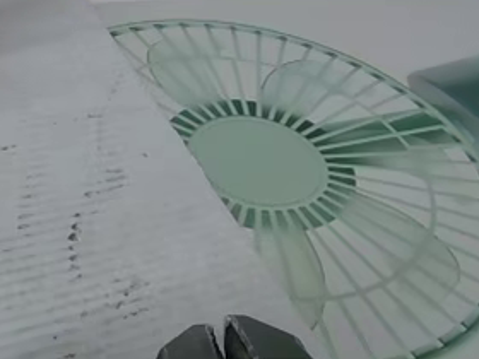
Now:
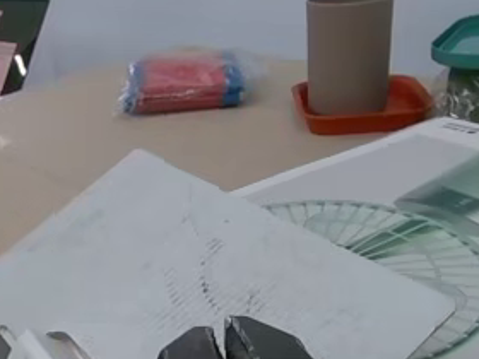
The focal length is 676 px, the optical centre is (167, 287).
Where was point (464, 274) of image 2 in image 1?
[469, 232]
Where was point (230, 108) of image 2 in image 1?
out of view
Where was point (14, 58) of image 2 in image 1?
out of view
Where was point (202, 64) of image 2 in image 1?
out of view
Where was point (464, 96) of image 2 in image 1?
out of view
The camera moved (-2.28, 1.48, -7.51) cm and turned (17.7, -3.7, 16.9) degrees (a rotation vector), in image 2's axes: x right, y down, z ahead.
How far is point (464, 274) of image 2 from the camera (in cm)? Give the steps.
Match in image 1: (469, 232)
Lens distortion: small
With the camera's turn undone = (469, 232) rotated by (-17.7, 3.7, -16.9) degrees = (524, 346)
Disparity in y = 346 − 274 = 72 px
Pixels from centre = 346 − 287 = 59 px
Depth = (focal length × move down − pixels from centre × move ahead) ÷ disparity = (676 × 1.48 − 59 × (-7.51)) ÷ 72 = (1000.48 − (-443.09)) ÷ 72 = 1443.57 ÷ 72 = 20.0 cm
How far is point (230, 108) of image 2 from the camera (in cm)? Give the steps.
Match in image 1: out of view, so can't triangulate
Depth by eye ≈ 64.3 cm
